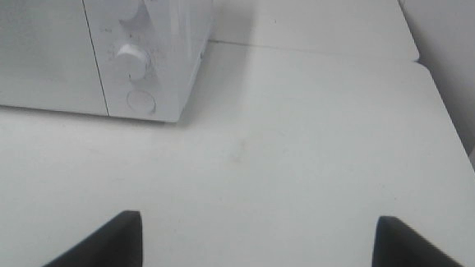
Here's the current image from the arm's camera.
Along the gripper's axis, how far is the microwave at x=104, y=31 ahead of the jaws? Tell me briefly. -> 37 centimetres forward.
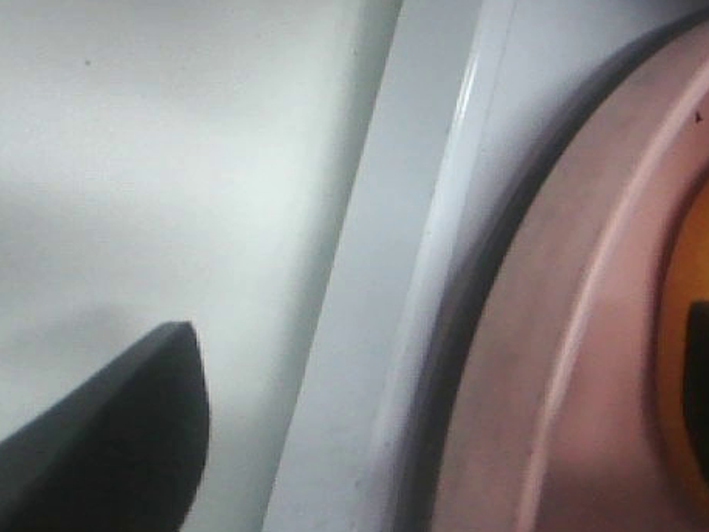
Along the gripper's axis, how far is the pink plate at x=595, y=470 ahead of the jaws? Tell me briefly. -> 3 centimetres forward.
